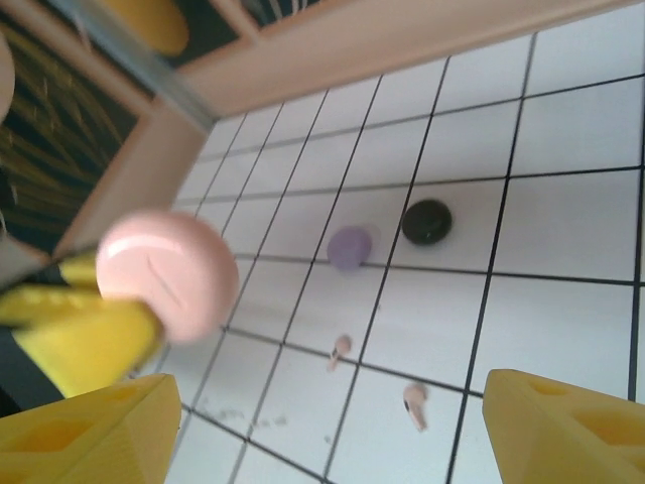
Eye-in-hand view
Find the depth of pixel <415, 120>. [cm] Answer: about 48.4 centimeters
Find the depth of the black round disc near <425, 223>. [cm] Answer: about 37.8 centimeters
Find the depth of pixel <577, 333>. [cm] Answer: about 28.0 centimeters
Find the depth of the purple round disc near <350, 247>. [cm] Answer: about 42.0 centimeters
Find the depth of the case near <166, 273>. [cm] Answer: about 12.6 centimeters
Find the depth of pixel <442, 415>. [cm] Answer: about 30.4 centimeters
